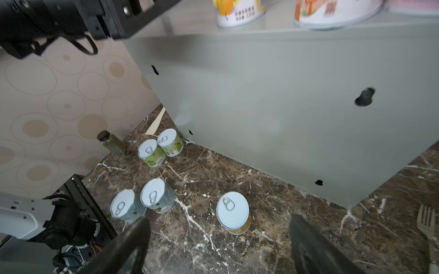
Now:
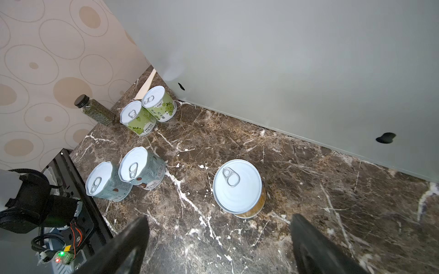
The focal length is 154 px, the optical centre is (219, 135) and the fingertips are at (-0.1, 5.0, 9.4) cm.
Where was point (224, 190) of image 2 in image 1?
[224, 213]
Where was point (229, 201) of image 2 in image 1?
[227, 221]
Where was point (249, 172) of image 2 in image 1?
[240, 201]
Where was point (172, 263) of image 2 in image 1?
[183, 270]
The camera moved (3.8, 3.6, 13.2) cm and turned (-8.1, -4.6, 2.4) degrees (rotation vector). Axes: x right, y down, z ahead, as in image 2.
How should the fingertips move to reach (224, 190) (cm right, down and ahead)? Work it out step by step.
Same point in image 1: (224, 213)
Lens distortion: small
Without the rotation = (224, 213) rotated by (8.1, 4.6, -2.4) degrees = (238, 187)
Parallax in x = 238 − 224 = 14 px
Pixels from centre = 238 − 219 = 19 px
Depth = (focal length × move right − pixels from centre × move ahead) ÷ parallax = (154 × 3.8 − 19 × 13.2) ÷ 14 = (585.2 − 250.8) ÷ 14 = 334.4 ÷ 14 = 23.9 cm
Right of the camera ≈ 0.9 cm
Down from the camera ≈ 8.1 cm
From the fingertips = (right, down, depth) − fingertips = (0.9, 8.1, 23.9) − (-0.1, 5.0, 9.4) = (1.0, 3.1, 14.5) cm
If I closed now, would that point be between the fingertips? no
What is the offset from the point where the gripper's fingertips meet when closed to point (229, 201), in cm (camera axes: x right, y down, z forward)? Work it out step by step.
Same point in image 1: (227, 221)
Lens distortion: small
Without the rotation = (227, 221) rotated by (8.1, 4.6, -2.4) degrees = (242, 194)
Parallax in x = 242 − 229 = 13 px
Pixels from centre = 242 − 219 = 23 px
Depth = (focal length × move right − pixels from centre × move ahead) ÷ parallax = (154 × 3.8 − 23 × 13.2) ÷ 13 = (585.2 − 303.6) ÷ 13 = 281.6 ÷ 13 = 21.7 cm
Right of the camera ≈ 1.4 cm
Down from the camera ≈ 8.8 cm
From the fingertips = (right, down, depth) − fingertips = (1.4, 8.8, 21.7) − (-0.1, 5.0, 9.4) = (1.5, 3.8, 12.3) cm
If I closed now, would that point be between the fingertips? no
